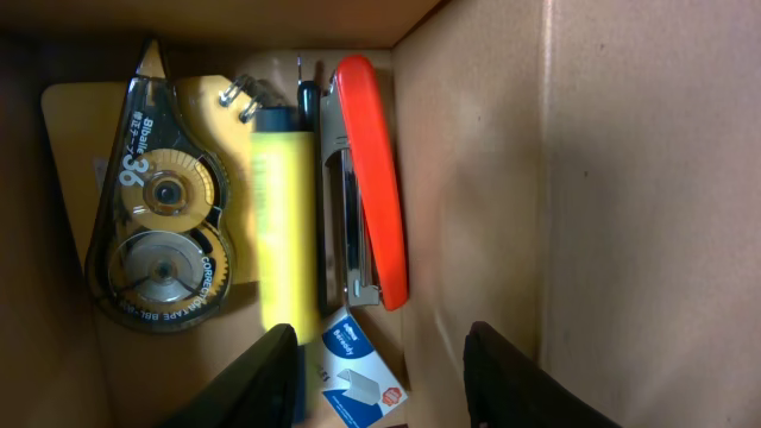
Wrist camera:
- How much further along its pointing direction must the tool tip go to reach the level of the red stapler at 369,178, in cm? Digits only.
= 7.1
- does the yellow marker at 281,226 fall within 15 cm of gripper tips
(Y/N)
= Y
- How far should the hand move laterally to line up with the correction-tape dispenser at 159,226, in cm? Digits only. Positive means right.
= -7.3
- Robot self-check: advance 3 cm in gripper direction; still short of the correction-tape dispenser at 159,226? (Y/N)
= Y
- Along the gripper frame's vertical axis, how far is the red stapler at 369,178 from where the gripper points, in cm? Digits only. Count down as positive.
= -2.0
